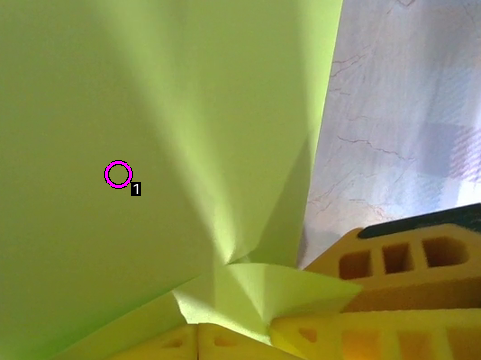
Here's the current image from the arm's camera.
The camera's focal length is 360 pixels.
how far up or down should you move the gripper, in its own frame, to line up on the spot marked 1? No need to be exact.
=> I'd say 5 cm up.
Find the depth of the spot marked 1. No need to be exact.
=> Around 6 cm.
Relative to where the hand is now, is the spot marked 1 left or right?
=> The answer is left.
